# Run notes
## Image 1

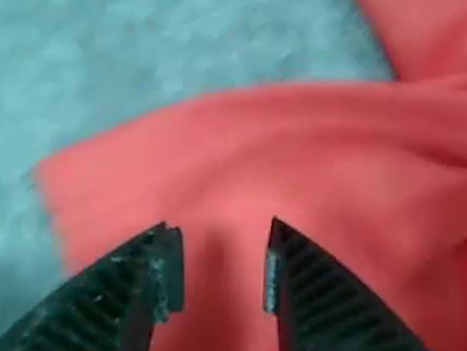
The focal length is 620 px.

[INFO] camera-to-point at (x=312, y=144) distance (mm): 150
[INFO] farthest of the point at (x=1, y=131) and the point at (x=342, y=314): point at (x=1, y=131)
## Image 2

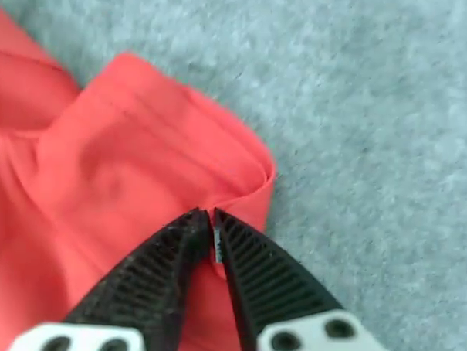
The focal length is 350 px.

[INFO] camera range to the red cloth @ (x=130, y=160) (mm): 130
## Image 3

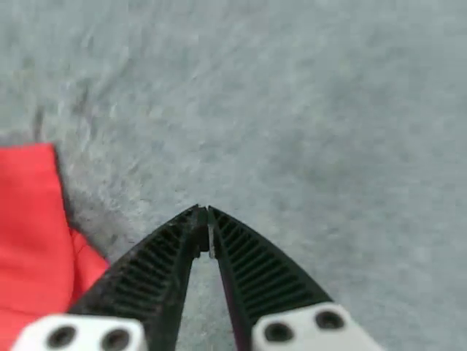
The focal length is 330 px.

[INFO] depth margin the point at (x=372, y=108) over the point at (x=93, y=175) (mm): 58
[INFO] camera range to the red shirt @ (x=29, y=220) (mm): 193
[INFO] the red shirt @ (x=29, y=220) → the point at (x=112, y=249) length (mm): 51
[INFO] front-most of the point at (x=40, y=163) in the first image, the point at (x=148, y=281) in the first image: point at (x=148, y=281) in the first image
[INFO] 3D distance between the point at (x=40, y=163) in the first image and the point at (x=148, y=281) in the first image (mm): 47
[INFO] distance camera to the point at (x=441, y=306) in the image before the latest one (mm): 174
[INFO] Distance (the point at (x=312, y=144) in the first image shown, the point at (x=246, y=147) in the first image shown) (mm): 16
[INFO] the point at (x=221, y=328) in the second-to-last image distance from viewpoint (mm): 135
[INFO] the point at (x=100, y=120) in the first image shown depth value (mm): 143
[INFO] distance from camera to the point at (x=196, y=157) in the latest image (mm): 228
